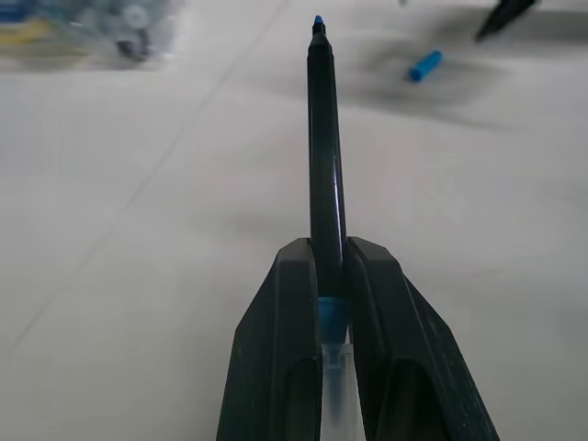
Between the spot at x=381, y=333 and the marker at x=323, y=156, the one lying at greater depth is the marker at x=323, y=156.
Between the spot at x=399, y=324 and the spot at x=189, y=235, the one lying at greater depth is the spot at x=189, y=235.
Between the spot at x=328, y=316 and the spot at x=378, y=373, the one lying at greater depth is the spot at x=328, y=316.
Measured from the camera, the spot at x=390, y=427 is 6.5 centimeters away.
The camera depth at the spot at x=424, y=336 is 6.2 centimeters.
Measured in 3D, the distance from the spot at x=189, y=235 to the marker at x=323, y=156 is 15.9 centimeters.
